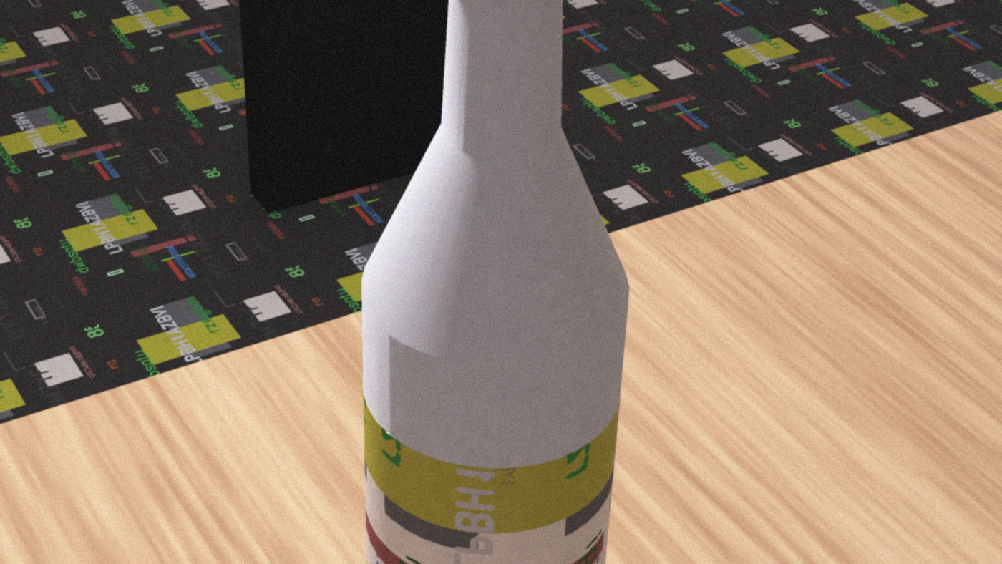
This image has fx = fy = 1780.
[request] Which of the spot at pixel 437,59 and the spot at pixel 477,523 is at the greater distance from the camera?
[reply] The spot at pixel 437,59
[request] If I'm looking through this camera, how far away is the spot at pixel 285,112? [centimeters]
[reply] 198.9 centimetres
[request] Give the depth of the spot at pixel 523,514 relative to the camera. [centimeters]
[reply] 50.7 centimetres
